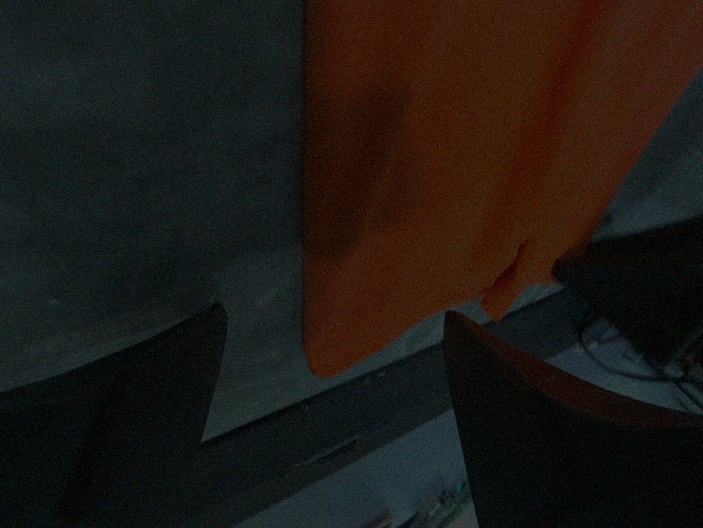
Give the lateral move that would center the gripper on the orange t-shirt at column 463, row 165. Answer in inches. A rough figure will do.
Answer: right: 2
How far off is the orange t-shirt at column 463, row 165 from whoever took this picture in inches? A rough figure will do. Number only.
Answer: 7
